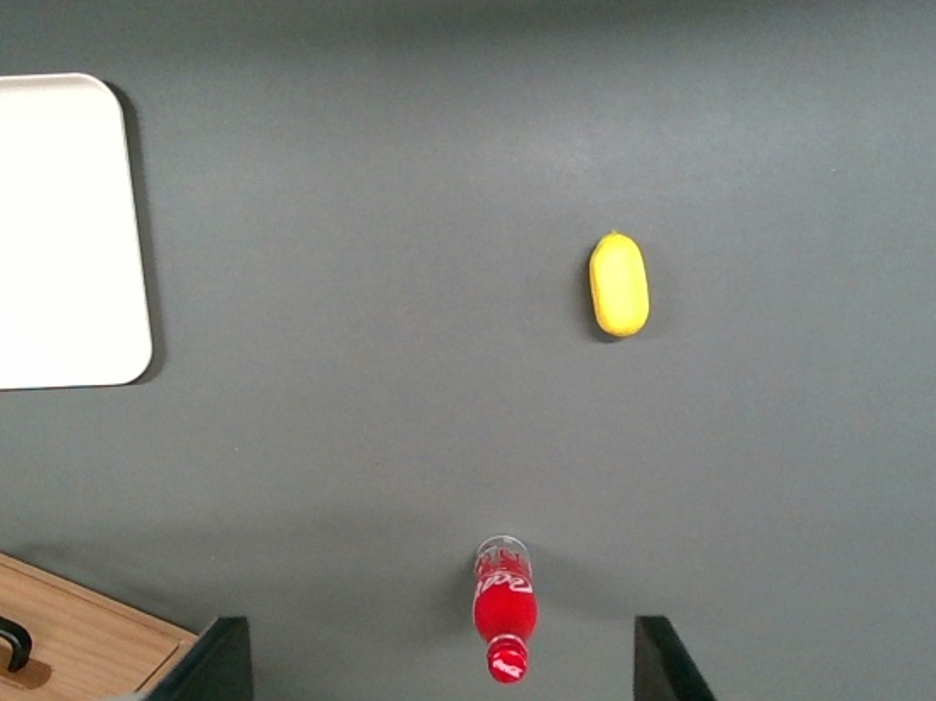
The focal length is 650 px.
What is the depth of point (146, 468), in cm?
61.5
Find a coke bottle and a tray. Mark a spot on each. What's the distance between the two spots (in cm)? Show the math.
Coke bottle: at (504, 600), depth ≈ 51.3 cm
Tray: at (29, 235), depth ≈ 57.2 cm
Gap in the image plane ≈ 51.8 cm
Depth gap = 57.2 − 51.3 = 5.9 cm
Straight-line distance = √(gap in the image plane² + depth gap²) = √(51.8² + 5.9²) = 52.1 cm
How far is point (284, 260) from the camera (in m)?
0.582
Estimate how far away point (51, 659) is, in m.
0.541
